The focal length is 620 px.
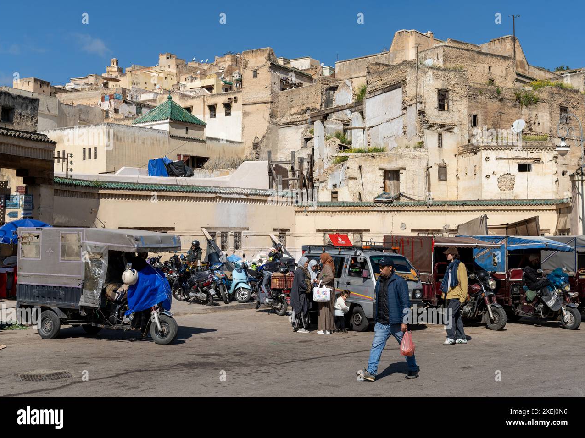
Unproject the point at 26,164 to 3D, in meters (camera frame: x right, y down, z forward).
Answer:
(-8.27, -1.71, 19.37)

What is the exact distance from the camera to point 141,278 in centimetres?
1191

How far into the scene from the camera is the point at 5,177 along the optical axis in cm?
2418

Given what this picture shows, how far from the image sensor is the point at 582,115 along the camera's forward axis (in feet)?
161

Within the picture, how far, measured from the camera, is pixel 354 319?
591 inches

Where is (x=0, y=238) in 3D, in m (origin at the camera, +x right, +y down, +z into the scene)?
(-8.14, 0.54, 17.33)

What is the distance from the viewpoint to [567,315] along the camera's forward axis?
15417mm

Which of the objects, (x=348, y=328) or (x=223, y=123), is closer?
(x=348, y=328)

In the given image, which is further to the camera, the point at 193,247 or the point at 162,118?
the point at 162,118

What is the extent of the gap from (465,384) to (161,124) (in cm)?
3924

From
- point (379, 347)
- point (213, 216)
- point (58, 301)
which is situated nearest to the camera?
point (379, 347)

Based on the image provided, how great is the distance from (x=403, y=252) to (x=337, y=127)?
33.0m

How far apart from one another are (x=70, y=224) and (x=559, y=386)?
18709 mm

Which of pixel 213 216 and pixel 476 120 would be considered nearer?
pixel 213 216

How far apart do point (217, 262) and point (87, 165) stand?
21.0 meters

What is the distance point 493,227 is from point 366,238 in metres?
6.53

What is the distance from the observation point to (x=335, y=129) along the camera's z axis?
50.3m

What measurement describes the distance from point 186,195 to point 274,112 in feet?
109

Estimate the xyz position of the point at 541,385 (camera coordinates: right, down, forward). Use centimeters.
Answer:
(350, 234, 875)

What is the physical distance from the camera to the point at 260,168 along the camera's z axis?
33562 millimetres

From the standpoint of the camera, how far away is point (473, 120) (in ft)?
145

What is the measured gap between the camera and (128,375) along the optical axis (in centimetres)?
904

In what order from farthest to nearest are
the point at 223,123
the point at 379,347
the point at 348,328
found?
1. the point at 223,123
2. the point at 348,328
3. the point at 379,347
